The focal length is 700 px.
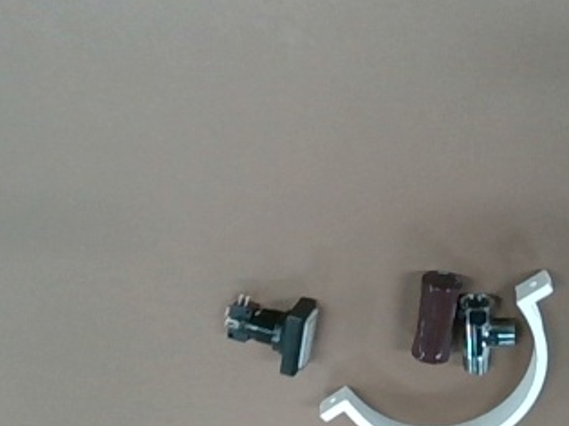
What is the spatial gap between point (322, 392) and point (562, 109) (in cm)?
27.2

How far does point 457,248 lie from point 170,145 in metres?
0.207

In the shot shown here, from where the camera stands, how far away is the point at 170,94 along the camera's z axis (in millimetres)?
481

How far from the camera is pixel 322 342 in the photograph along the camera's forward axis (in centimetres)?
52.0

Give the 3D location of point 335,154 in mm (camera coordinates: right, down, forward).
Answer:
(35, -38, 473)

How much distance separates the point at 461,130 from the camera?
45.3 cm

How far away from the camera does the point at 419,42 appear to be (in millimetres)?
441

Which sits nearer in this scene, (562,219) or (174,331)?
(562,219)

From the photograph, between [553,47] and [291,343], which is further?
[291,343]

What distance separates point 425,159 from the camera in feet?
1.519

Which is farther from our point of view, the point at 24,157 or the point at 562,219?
the point at 24,157

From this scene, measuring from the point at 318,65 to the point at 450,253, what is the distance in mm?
153

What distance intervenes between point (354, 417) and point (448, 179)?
7.55 inches

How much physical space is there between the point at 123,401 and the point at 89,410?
3.2 cm

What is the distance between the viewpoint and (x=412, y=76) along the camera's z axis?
0.448 meters

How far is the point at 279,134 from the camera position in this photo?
47.6cm

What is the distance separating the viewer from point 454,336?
1.626ft

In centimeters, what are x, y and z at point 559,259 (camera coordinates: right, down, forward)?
(19.0, 3.1, 46.7)

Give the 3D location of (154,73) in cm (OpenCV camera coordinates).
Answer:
(-8.1, -8.8, 47.8)

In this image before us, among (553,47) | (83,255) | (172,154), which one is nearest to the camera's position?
(553,47)

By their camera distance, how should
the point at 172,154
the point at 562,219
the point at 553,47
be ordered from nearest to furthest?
the point at 553,47, the point at 562,219, the point at 172,154

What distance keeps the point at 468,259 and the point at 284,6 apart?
0.204 m

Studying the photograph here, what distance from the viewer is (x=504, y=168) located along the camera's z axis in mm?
455
